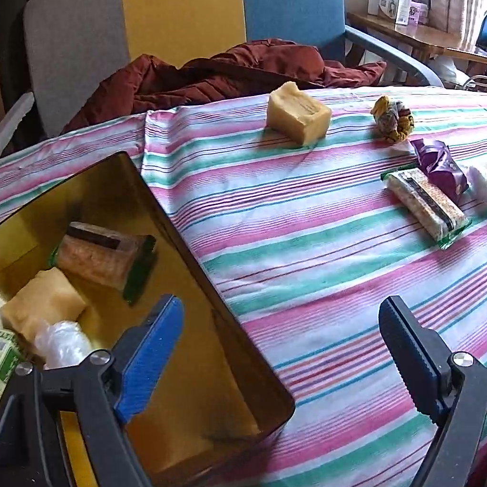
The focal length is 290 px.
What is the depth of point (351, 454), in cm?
13.8
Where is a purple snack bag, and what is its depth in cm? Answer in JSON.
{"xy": [443, 169], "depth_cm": 29.4}
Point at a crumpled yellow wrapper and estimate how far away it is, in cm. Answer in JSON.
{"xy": [393, 118], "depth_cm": 35.3}
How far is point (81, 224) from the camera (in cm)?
23.8
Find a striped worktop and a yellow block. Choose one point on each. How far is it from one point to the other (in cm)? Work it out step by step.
Striped worktop: pixel (329, 265), depth ≈ 24.3 cm
Yellow block: pixel (298, 112), depth ≈ 34.4 cm
Offset across the image ≈ 17.1 cm
Depth offset = 34.4 − 24.3 = 10.1 cm
Distance = √(offset across the image² + depth offset²) = √(17.1² + 10.1²) = 19.9 cm
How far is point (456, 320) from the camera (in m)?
0.203
